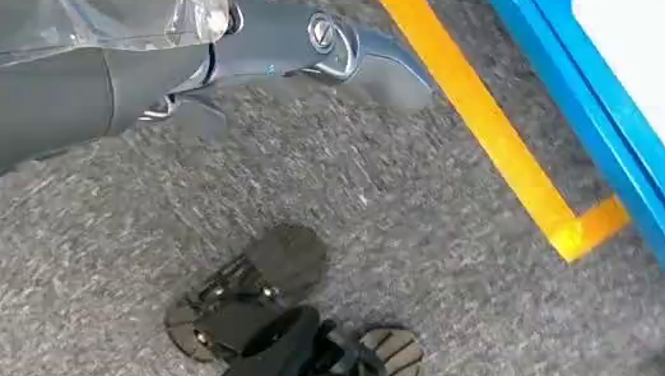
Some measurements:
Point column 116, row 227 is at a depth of 29.9 centimetres.
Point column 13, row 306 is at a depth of 29.7 centimetres.
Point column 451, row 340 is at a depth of 32.3 centimetres.
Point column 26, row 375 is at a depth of 29.9 centimetres.
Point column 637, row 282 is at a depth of 33.1 centimetres.
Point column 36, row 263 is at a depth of 29.7 centimetres.
